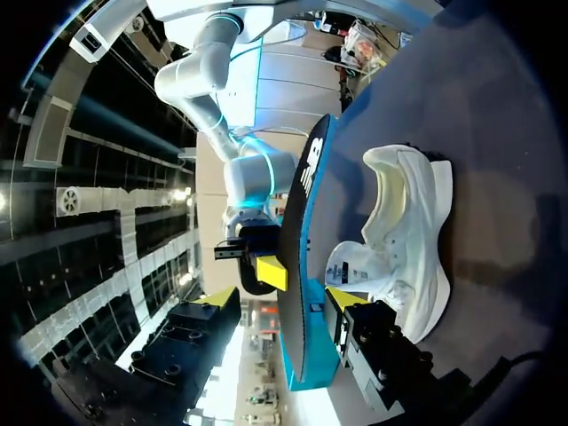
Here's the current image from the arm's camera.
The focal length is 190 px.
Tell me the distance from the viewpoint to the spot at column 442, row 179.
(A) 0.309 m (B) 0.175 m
(B) 0.175 m
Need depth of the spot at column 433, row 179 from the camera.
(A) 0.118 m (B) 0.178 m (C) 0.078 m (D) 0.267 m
(B) 0.178 m
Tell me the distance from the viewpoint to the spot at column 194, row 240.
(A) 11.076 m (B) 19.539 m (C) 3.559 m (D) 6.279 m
(D) 6.279 m
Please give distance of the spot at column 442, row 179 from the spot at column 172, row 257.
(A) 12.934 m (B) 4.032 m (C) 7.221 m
(C) 7.221 m
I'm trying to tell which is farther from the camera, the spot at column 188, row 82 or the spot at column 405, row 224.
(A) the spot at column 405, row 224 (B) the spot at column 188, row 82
(B) the spot at column 188, row 82
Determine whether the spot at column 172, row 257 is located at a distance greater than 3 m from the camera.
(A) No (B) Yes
(B) Yes
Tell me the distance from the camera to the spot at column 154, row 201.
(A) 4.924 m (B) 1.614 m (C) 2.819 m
(A) 4.924 m
